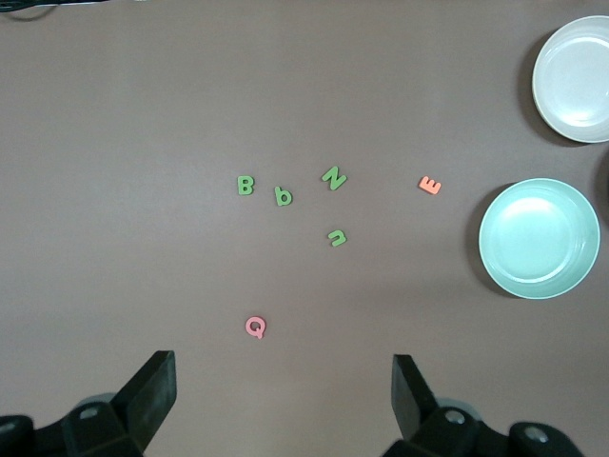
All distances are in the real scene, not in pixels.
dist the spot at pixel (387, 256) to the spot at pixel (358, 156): 18 centimeters.
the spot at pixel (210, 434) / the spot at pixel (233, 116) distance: 55 centimeters.
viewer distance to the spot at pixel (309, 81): 61 centimeters.
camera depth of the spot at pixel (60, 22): 61 centimeters.
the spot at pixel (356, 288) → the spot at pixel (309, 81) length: 36 centimeters.
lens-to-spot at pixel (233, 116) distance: 61 centimeters.
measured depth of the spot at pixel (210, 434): 64 centimeters.
